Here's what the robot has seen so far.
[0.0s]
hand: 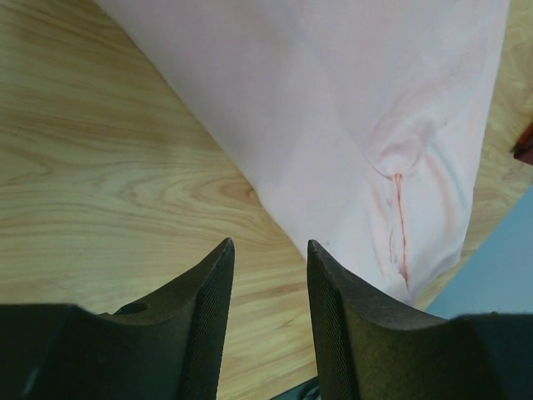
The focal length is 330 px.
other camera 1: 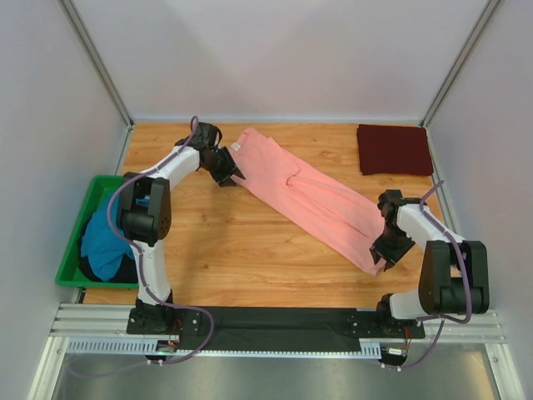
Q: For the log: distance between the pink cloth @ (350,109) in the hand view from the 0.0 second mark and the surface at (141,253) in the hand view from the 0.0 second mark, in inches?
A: 6.1
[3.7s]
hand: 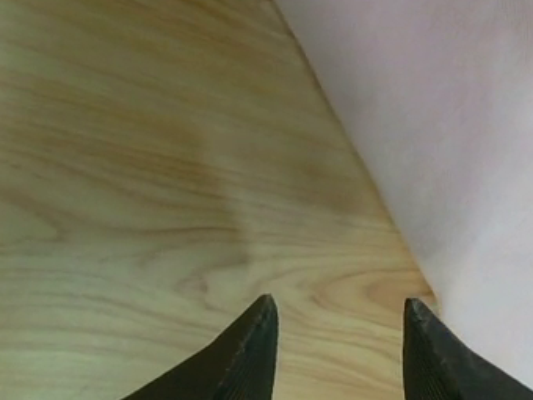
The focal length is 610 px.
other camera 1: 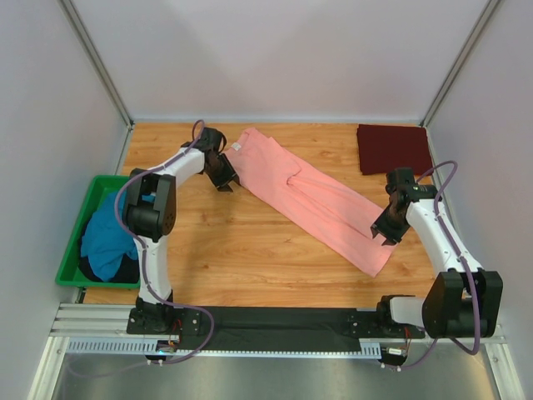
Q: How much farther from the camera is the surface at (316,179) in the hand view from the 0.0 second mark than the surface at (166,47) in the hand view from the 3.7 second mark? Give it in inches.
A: 4.5
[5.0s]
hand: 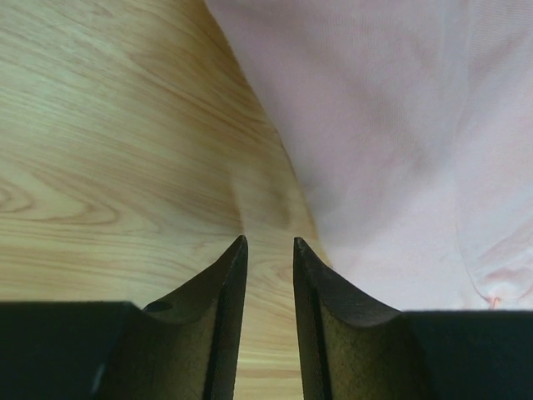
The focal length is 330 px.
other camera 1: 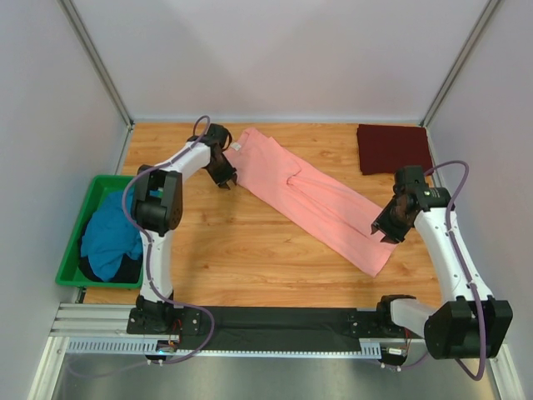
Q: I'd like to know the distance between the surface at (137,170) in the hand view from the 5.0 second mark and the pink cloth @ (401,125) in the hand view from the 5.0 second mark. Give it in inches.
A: 4.0
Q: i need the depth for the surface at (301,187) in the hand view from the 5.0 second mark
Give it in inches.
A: 5.7
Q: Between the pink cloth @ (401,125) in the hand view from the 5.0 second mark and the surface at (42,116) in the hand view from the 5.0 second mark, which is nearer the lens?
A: surface at (42,116) in the hand view from the 5.0 second mark
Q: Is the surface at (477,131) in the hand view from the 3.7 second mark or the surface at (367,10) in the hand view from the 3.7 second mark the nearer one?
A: surface at (367,10) in the hand view from the 3.7 second mark
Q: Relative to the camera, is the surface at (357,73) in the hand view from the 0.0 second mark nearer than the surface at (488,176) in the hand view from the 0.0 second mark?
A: yes
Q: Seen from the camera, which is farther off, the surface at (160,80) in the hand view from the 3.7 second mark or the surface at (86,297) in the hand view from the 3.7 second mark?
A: surface at (86,297) in the hand view from the 3.7 second mark
